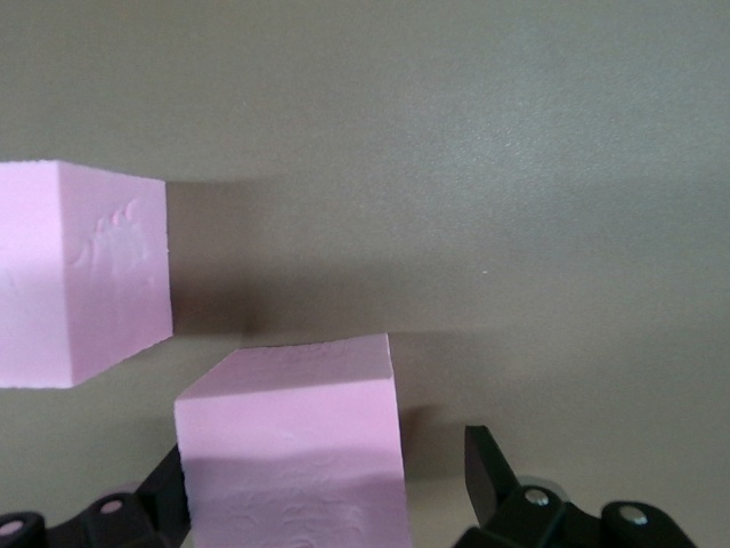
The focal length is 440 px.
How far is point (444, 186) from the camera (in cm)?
17.1
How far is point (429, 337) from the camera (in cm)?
17.7
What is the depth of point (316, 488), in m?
0.120
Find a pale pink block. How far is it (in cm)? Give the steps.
Position in the image: (290, 436)
Opposite edges: (182, 463), (399, 440)
Size in pixels = √((399 - 182)² + (463 - 440)²) = 218 px
Real size ≈ 6.0 cm
Depth = focal length · real size / size in pixels = 440 · 6.0 / 218 = 12.1 cm
